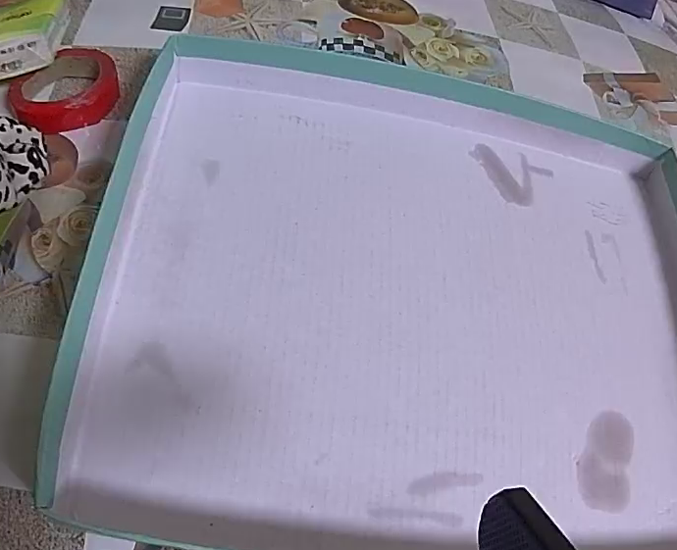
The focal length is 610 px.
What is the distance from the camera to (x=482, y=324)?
0.260m

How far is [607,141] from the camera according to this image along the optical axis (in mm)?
325

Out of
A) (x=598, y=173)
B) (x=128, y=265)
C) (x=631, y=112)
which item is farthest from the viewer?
(x=631, y=112)

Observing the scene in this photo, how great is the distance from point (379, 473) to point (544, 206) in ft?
0.557

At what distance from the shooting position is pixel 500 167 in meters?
0.314

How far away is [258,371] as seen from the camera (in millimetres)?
227

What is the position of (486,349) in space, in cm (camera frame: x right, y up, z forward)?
(6.4, -3.1, 25.4)

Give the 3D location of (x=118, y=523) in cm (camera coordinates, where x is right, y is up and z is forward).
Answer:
(-7.4, -8.7, 18.7)

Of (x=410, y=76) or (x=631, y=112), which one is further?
(x=631, y=112)

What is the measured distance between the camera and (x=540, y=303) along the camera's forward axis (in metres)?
0.273

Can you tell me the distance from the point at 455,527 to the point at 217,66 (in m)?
0.243

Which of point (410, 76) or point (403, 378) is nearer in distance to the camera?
point (403, 378)

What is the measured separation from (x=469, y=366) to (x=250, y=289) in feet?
0.317

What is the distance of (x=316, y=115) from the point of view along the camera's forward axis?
304mm

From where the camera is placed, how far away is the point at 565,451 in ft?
0.779

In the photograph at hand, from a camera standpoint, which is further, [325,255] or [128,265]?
[325,255]

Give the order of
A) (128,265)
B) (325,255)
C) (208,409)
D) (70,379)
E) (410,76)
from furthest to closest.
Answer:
1. (410,76)
2. (325,255)
3. (128,265)
4. (208,409)
5. (70,379)

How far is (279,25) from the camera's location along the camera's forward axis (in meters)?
0.344

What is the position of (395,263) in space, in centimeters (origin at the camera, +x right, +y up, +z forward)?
(2.6, 0.5, 26.6)

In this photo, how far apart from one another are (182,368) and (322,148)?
5.19 inches

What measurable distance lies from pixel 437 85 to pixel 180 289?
0.565 ft

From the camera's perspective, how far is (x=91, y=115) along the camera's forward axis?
27.2cm

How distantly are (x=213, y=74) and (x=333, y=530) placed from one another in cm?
22.7
